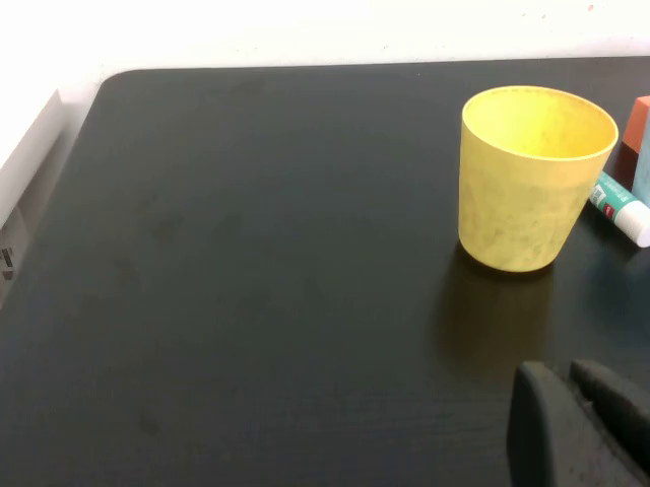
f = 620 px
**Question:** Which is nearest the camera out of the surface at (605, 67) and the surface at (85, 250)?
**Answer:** the surface at (85, 250)

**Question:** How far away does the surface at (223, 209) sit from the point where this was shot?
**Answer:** about 41.5 cm

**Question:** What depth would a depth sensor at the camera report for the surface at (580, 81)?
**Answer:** about 56.9 cm

